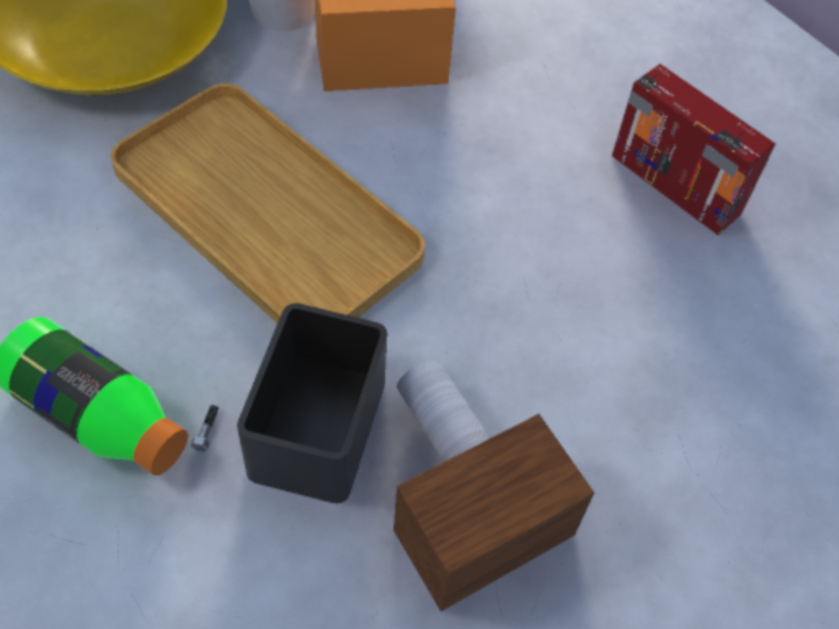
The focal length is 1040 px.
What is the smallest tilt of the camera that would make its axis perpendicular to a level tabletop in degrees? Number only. 34
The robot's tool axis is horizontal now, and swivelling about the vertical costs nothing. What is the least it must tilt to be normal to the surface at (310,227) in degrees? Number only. 90
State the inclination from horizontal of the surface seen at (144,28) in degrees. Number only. 0
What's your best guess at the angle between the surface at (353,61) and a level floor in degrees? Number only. 90
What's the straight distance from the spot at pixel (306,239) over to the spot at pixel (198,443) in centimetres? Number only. 17
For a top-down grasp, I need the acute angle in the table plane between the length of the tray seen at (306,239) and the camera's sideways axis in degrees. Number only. 44
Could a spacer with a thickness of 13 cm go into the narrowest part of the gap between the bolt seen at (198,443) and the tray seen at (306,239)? no
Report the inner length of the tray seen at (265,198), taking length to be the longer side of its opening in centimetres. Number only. 21
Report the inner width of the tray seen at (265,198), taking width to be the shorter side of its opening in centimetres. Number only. 11
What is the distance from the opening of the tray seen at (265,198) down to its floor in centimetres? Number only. 1
